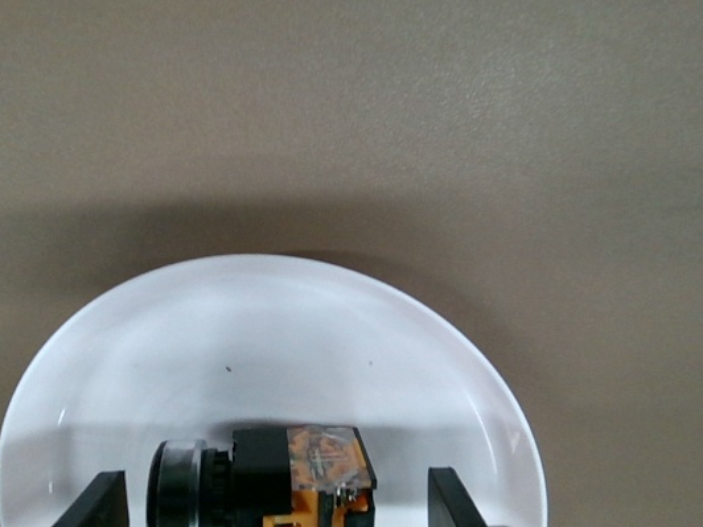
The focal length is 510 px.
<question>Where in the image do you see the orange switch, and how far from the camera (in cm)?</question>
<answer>column 262, row 497, 15.0 cm</answer>
